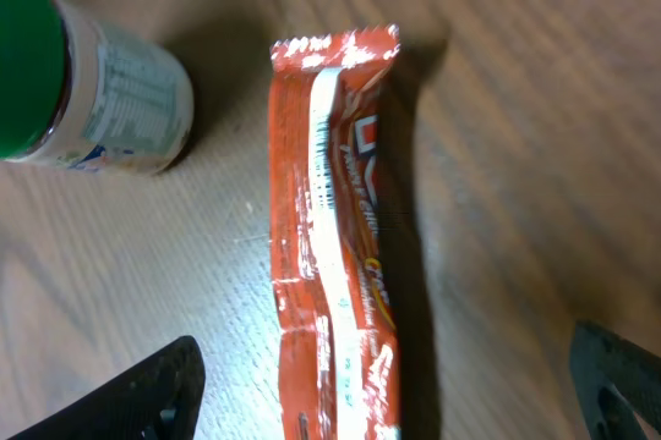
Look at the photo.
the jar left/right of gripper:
left
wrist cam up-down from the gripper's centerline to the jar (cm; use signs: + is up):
5.0
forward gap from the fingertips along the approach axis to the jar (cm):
7.8
